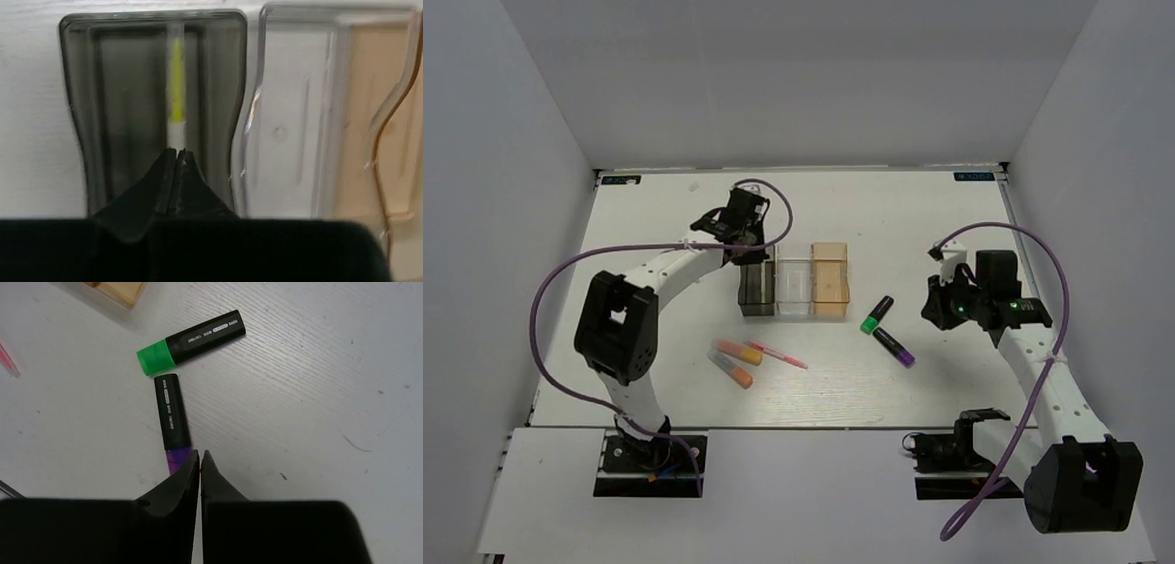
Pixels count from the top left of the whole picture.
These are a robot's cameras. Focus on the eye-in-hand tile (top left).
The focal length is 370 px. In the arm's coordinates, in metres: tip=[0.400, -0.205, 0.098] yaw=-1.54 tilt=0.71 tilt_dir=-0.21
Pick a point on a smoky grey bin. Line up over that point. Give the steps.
Smoky grey bin: at (77, 115)
Spot straight below the gripper: (156, 117)
Error right in the image ≈ -0.048 m
Error up in the image ≈ 0.002 m
Image right, in the arm's axes = (cos(yaw), sin(yaw)) = (cos(-1.54), sin(-1.54)) = (0.031, -1.000)
Image up, in the arm's axes = (-sin(yaw), cos(yaw)) = (1.000, 0.031)
Move = error right × image right + error up × image up = -0.048 × (0.031, -1.000) + 0.002 × (1.000, 0.031) = (0.001, 0.048) m
Goal = tip + move = (0.400, -0.205) + (0.001, 0.048) = (0.401, -0.157) m
Distance to move = √(0.001² + 0.048²) = 0.048 m
Lined up before the move (within 0.02 m)? 0.048 ≥ 0.02, so no
